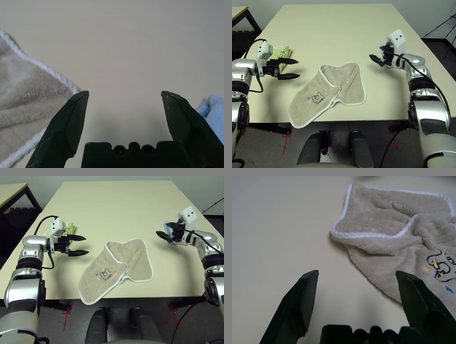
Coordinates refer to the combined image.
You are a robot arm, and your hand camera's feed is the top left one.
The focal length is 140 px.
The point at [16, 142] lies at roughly 16.3 cm from the camera.
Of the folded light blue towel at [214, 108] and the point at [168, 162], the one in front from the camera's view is the point at [168, 162].
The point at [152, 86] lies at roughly 23.4 cm from the camera.
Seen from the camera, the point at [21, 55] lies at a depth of 21.6 cm.
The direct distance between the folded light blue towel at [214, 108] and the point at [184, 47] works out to 15.1 cm.
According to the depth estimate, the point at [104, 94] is 21.2 cm from the camera.
